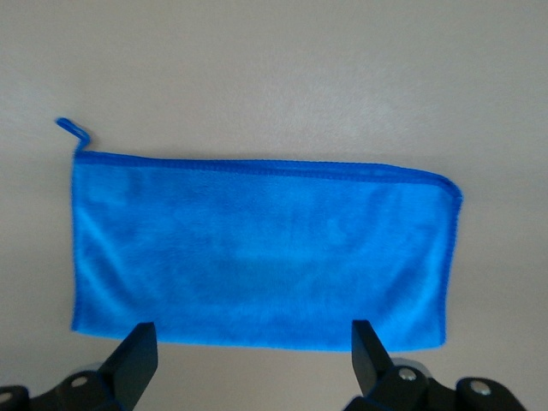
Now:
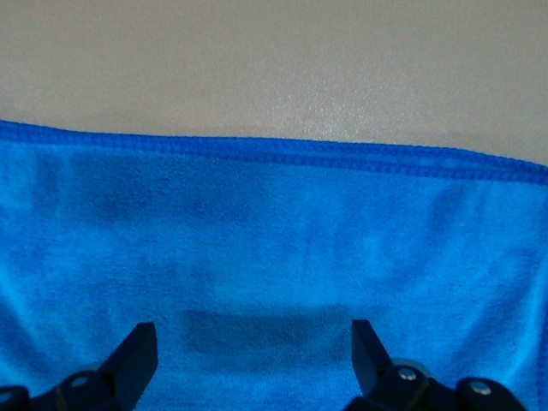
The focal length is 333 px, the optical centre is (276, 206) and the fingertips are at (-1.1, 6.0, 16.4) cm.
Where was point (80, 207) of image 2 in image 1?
[155, 204]
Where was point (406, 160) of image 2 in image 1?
[351, 172]
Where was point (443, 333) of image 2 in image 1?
[378, 278]
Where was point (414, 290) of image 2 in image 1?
[359, 252]
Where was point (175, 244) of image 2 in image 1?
[211, 225]
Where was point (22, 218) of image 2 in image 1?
[120, 211]
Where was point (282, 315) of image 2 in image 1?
[277, 268]
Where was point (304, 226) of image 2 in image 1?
[290, 213]
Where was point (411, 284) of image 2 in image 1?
[357, 248]
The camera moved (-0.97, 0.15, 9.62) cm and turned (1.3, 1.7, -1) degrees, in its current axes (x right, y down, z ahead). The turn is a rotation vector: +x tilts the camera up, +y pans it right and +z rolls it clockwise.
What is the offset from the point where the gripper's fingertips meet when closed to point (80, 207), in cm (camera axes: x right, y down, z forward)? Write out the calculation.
In image 1: (155, 204)
Lens distortion: small
Without the rotation = (155, 204) rotated by (-1.3, -1.7, 1) degrees = (144, 209)
Disparity in x = 144 - 80 = 64 px
Pixels from centre = 144 - 276 = -132 px
Depth = (focal length · move right - pixels from centre · move ahead) / disparity = (333 · (-0.97) - (-132) · 9.62) / 64 = (-323.01 - (-1269.84)) / 64 = 946.83 / 64 = 14.8 cm
Right of the camera = (x - centre x) · depth / focal length = (80 - 276) · 14.8 / 333 = -8.7 cm
Down from the camera = (y - centre y) · depth / focal length = (207 - 206) · 14.8 / 333 = 0.0 cm
From the fingertips = (right, down, depth) - fingertips = (-8.7, 0.0, 14.8) - (-1.1, 6.0, 16.4) = (-7.6, -6.0, -1.6) cm
Between the fingers? no
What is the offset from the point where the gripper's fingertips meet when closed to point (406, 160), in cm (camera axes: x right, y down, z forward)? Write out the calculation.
In image 1: (351, 172)
Lens distortion: small
Without the rotation = (351, 172) rotated by (-1.3, -1.7, 1) degrees = (341, 181)
Disparity in x = 341 - 406 = -65 px
Pixels from centre = 341 - 276 = 65 px
Depth = (focal length · move right - pixels from centre · move ahead) / disparity = (333 · (-0.97) - 65 · 9.62) / (-65) = (-323.01 - 625.3) / (-65) = -948.31 / (-65) = 14.6 cm
Right of the camera = (x - centre x) · depth / focal length = (406 - 276) · 14.6 / 333 = 5.7 cm
Down from the camera = (y - centre y) · depth / focal length = (160 - 206) · 14.6 / 333 = -2.0 cm
From the fingertips = (right, down, depth) - fingertips = (5.7, -2.0, 14.6) - (-1.1, 6.0, 16.4) = (6.8, -8.0, -1.8) cm
Between the fingers? no
